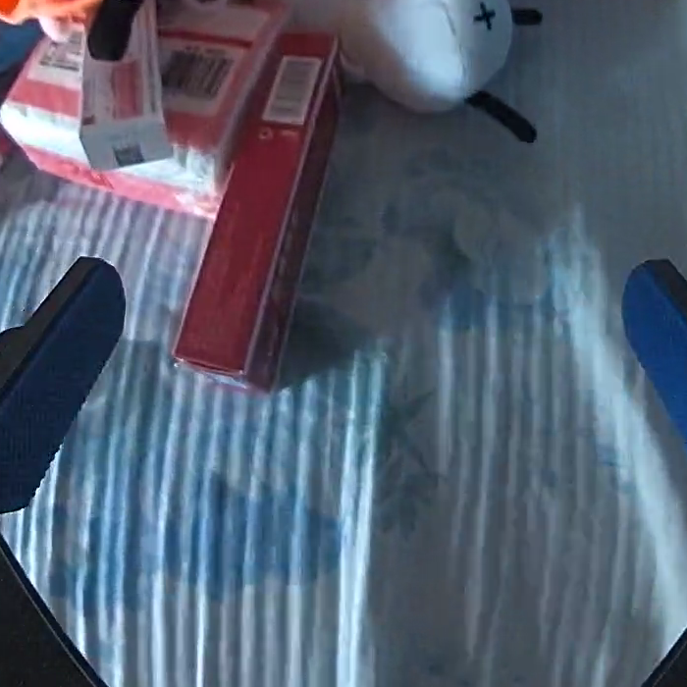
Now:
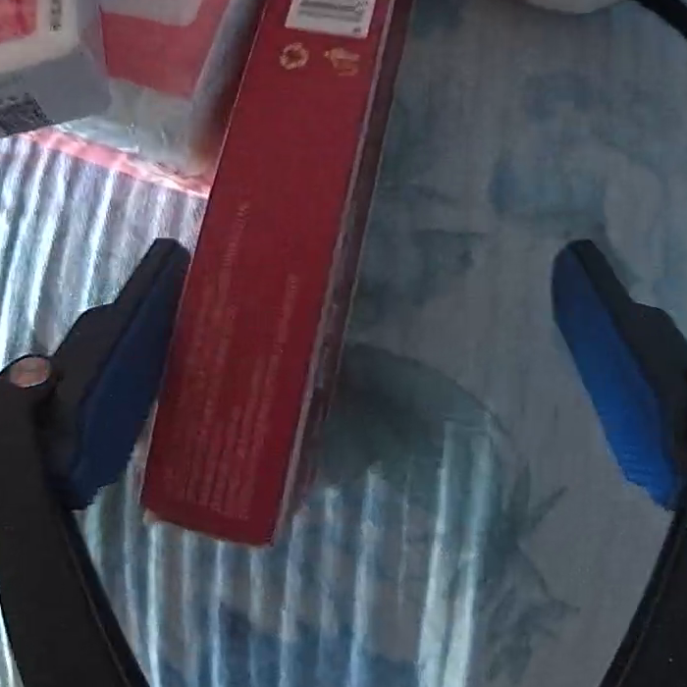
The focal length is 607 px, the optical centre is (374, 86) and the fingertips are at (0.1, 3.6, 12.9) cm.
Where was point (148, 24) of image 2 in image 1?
[191, 116]
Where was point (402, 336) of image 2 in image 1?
[331, 297]
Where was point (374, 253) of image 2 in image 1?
[315, 252]
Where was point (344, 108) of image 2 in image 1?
[290, 158]
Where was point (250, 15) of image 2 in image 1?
[245, 113]
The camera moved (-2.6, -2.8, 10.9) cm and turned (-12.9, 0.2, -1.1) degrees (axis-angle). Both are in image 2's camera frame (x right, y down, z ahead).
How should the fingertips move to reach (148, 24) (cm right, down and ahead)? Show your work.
In image 1: (191, 116)
Lens distortion: too large to triangulate
Depth by eye ≈ 11.1 cm
Right of the camera ≈ -4.4 cm
Down from the camera ≈ -1.2 cm
Offset = (right, down, depth) − fingertips = (-4.4, -1.2, 11.1) − (0.1, 3.6, 12.9) = (-4.5, -4.8, -1.8) cm
Between the fingers? no
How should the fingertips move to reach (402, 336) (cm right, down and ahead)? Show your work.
In image 1: (331, 297)
Lens distortion: large, but it mostly cancels out here
With the camera's turn undone = (331, 297) rotated by (12.9, -0.2, 1.1) degrees = (328, 152)
Disparity in y = 152 − 336 = -184 px
Pixels from centre = 152 − 86 = 66 px
Depth = (focal length × move down − pixels from centre × move ahead) ÷ disparity = (607 × (-2.8) − 66 × 10.9) ÷ (-184) = (-1699.6 − 719.4) ÷ (-184) = -2419 ÷ (-184) = 13.1 cm
Right of the camera ≈ 0.7 cm
Down from the camera ≈ 5.8 cm
Offset = (right, down, depth) − fingertips = (0.7, 5.8, 13.1) − (0.1, 3.6, 12.9) = (0.6, 2.2, 0.2) cm
Between the fingers? no
